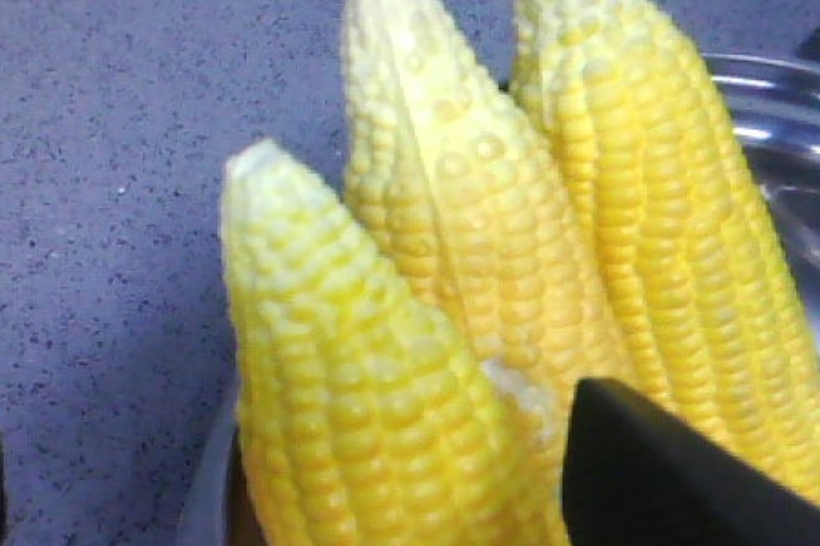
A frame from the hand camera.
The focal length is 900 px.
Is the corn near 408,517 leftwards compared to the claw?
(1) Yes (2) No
(2)
